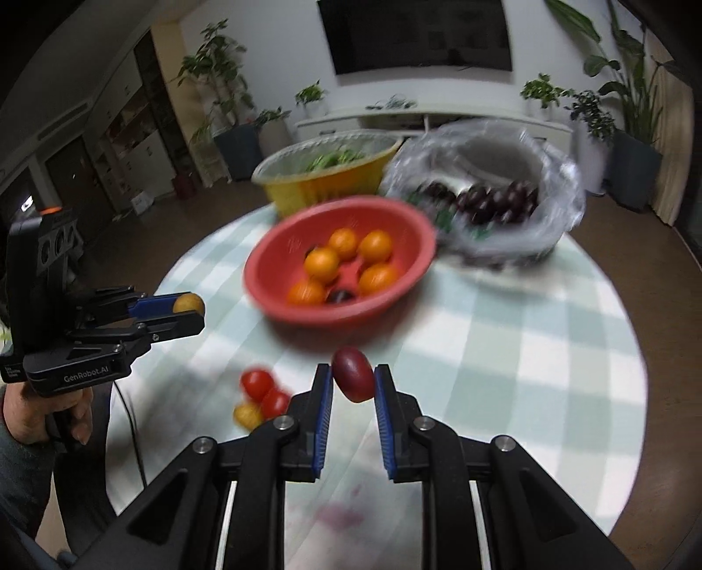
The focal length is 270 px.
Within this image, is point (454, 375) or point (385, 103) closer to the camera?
point (454, 375)

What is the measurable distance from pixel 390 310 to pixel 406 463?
20.0 centimetres

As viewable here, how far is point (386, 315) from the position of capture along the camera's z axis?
0.257 meters

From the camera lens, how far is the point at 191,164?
2.331 meters

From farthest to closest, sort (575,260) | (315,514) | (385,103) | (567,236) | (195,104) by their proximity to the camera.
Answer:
(195,104), (385,103), (567,236), (575,260), (315,514)

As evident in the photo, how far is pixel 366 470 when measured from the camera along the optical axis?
16.7cm

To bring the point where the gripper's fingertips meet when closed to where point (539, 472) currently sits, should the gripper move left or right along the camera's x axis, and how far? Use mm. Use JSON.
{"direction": "right", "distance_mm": 50}

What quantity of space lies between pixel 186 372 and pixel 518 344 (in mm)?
342

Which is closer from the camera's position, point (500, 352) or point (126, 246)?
point (500, 352)

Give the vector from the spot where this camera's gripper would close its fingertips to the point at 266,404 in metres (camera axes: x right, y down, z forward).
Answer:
(-0.068, 0.042, 0.063)

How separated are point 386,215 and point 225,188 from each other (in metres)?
2.511

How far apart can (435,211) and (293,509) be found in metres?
0.303

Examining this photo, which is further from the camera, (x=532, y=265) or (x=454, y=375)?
(x=532, y=265)

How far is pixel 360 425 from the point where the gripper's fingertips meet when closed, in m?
0.085

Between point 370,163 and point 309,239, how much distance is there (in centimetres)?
12.7

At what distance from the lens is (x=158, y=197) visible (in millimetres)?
2826

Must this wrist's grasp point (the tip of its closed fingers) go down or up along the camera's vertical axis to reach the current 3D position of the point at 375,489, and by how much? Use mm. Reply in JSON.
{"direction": "down", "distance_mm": 93}

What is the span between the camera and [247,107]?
179.2 centimetres

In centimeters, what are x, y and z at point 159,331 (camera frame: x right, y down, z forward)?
(-12.1, 1.7, 13.7)

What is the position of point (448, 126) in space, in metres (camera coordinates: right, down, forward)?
(0.131, -0.242, 0.289)

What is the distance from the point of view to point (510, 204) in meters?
0.273

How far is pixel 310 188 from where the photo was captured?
32.2 cm

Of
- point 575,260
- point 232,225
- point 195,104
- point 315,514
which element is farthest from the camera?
point 195,104

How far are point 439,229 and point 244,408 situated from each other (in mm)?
253

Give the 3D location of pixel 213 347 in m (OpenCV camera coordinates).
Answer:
(-0.158, 0.049, 0.274)

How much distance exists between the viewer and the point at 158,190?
2.743 metres

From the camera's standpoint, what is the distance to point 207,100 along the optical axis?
189.7cm
